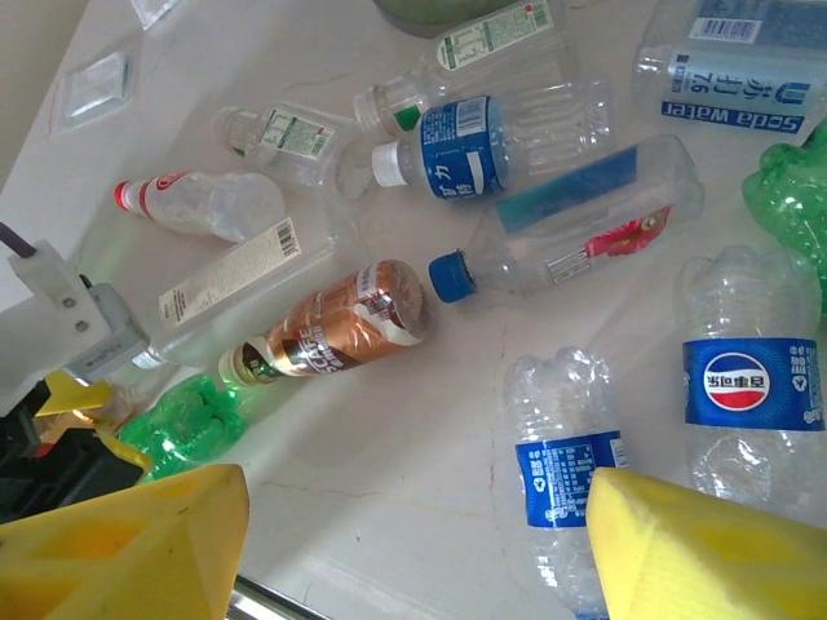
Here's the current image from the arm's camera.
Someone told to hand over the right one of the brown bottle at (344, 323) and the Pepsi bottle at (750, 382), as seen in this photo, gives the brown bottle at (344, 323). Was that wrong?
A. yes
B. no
A. yes
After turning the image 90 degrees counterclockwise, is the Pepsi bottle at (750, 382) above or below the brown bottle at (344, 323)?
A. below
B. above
B. above
